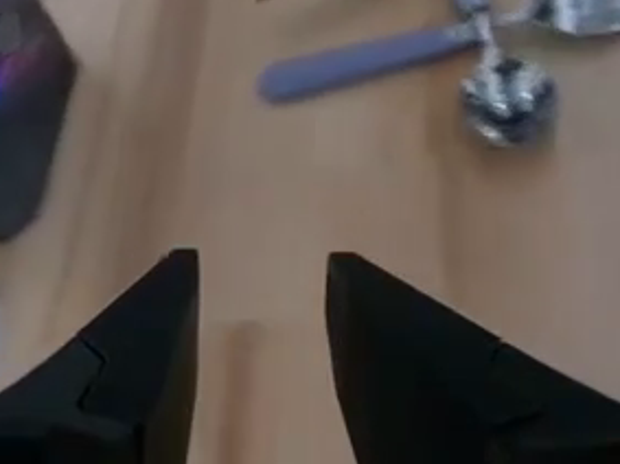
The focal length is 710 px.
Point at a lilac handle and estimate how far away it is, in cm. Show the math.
Location: (318, 73)
Edges: (258, 88), (471, 35)
Size in pixels = sqrt((471 - 258)^2 + (88 - 35)^2) = 219 px
Actual size ≈ 9.3 cm
Depth = focal length * actual size / size in pixels = 710 * 9.3 / 219 = 30.2 cm
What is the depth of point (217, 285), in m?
0.286
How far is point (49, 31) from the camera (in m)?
0.362
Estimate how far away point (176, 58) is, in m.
0.364
